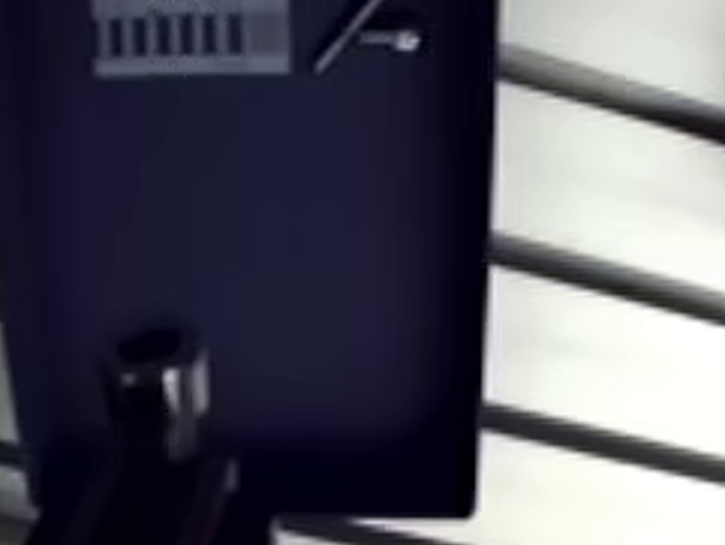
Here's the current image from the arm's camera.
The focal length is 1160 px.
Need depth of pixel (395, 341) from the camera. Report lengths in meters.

Seen from the camera, pixel (395, 341) lies at a depth of 0.317 meters.

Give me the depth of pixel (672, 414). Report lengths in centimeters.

Pixel (672, 414) sits 33.0 centimeters from the camera.

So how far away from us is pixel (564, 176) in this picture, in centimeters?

Pixel (564, 176) lies at roughly 30.5 centimeters from the camera.

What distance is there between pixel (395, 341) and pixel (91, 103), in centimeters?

Taking depth into account, pixel (395, 341) and pixel (91, 103) are 10.4 centimeters apart.

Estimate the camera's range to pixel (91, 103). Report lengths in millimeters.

Pixel (91, 103) has a depth from the camera of 294 millimeters.

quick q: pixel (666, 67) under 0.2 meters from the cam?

No

